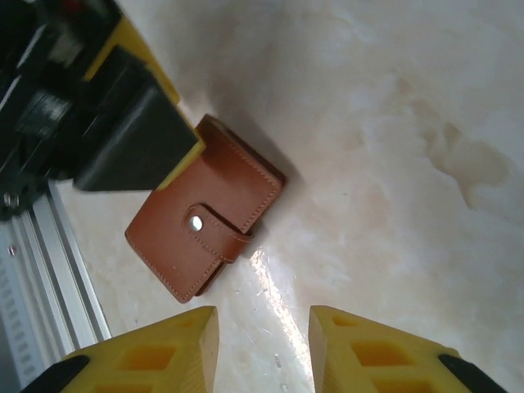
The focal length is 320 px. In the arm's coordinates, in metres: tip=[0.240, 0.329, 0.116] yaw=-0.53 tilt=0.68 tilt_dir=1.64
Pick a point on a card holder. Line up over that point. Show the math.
Card holder: at (205, 233)
Spot straight below the gripper: (337, 275)
Error right in the image ≈ -0.077 m
Error up in the image ≈ 0.024 m
Image right, in the arm's axes = (cos(yaw), sin(yaw)) = (cos(-0.53), sin(-0.53)) = (0.863, -0.506)
Image up, in the arm's axes = (-sin(yaw), cos(yaw)) = (0.506, 0.863)
Move = error right × image right + error up × image up = -0.077 × (0.863, -0.506) + 0.024 × (0.506, 0.863) = (-0.054, 0.060) m
New position = tip + move = (0.240, 0.329) + (-0.054, 0.060) = (0.186, 0.389) m
Length of the move = √((-0.054)² + 0.060²) = 0.081 m
Lined up to begin with (within 0.02 m)? 0.081 ≥ 0.02, so no
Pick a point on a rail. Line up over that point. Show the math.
Rail: at (41, 278)
Spot straight below the gripper: (337, 275)
Error right in the image ≈ -0.268 m
Error up in the image ≈ -0.018 m
Image right, in the arm's axes = (cos(yaw), sin(yaw)) = (cos(-0.53), sin(-0.53)) = (0.863, -0.506)
Image up, in the arm's axes = (-sin(yaw), cos(yaw)) = (0.506, 0.863)
Move = error right × image right + error up × image up = -0.268 × (0.863, -0.506) + (-0.018) × (0.506, 0.863) = (-0.240, 0.120) m
New position = tip + move = (0.240, 0.329) + (-0.240, 0.120) = (0.000, 0.449) m
Length of the move = √((-0.240)² + 0.120²) = 0.268 m
Lined up to begin with (within 0.02 m)? 0.268 ≥ 0.02, so no
